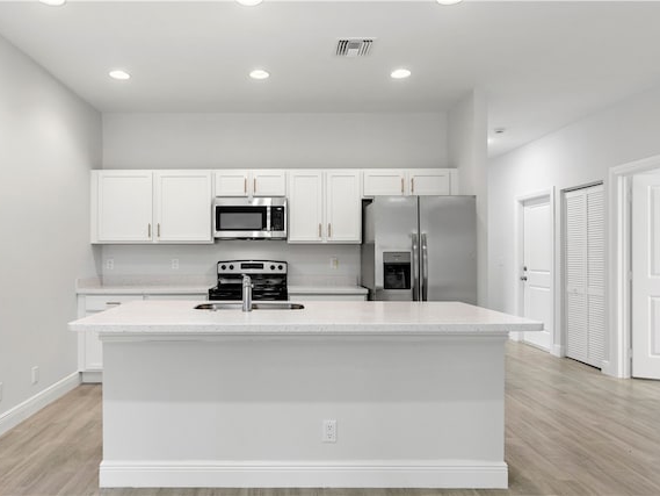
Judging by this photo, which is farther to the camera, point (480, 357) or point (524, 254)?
point (524, 254)

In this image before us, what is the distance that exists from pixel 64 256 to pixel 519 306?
18.1 feet

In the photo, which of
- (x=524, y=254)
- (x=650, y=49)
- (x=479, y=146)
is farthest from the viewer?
(x=524, y=254)

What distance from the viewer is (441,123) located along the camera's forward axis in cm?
532

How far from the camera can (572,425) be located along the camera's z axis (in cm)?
350

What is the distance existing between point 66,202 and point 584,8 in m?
4.21

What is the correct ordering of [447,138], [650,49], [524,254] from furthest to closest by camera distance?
[524,254] > [447,138] > [650,49]

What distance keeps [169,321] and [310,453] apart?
99cm

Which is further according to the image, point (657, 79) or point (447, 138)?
point (447, 138)

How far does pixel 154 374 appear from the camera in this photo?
8.44 ft

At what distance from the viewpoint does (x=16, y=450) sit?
308cm

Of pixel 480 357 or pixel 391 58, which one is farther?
pixel 391 58

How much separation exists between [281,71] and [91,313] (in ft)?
8.87

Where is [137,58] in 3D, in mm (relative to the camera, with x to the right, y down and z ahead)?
(-1448, -1424, 3800)

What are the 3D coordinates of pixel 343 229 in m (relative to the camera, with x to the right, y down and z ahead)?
(0.14, -0.18, 4.97)

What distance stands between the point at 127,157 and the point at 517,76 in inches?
153

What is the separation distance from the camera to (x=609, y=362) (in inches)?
195

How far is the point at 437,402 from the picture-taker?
2573 millimetres

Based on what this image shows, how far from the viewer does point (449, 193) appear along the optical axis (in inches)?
194

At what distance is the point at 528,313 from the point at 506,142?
2.30m

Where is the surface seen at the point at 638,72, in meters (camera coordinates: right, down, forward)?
(2.52, -1.43, 4.07)

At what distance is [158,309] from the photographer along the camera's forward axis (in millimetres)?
2757

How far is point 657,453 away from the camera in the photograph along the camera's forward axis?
3.00 m
